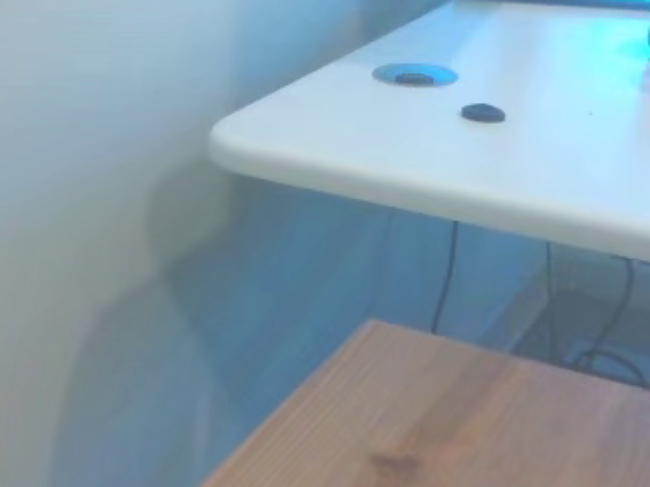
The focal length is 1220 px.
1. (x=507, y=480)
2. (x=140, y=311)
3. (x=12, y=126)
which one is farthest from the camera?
(x=140, y=311)

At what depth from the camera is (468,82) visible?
39.48 inches

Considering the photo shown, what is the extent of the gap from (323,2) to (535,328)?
125.0cm

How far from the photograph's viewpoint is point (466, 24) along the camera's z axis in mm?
1179

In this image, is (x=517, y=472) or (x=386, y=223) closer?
(x=517, y=472)

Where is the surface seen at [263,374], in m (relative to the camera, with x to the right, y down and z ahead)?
(-0.065, 0.139, 1.287)

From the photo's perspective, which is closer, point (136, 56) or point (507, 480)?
point (507, 480)

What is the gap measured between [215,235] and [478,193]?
0.39 meters

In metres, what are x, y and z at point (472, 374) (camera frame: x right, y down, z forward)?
(0.069, 0.063, 0.590)

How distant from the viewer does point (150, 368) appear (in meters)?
1.06

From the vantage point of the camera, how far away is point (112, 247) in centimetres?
95.4

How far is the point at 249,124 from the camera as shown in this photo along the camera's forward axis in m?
0.89

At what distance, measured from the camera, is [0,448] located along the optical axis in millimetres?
879

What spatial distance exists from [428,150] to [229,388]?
1.492 feet

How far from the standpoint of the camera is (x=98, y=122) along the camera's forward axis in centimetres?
89.7

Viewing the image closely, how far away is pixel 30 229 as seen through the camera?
0.85 metres

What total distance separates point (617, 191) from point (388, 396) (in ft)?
0.96

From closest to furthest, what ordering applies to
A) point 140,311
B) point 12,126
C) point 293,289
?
point 12,126 → point 140,311 → point 293,289

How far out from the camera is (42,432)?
0.92 m

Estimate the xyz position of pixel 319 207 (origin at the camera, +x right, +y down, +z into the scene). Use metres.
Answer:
(-0.006, -0.039, 1.321)

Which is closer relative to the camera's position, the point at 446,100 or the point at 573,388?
the point at 573,388

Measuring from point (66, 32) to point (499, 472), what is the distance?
473mm

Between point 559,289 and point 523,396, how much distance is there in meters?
1.89
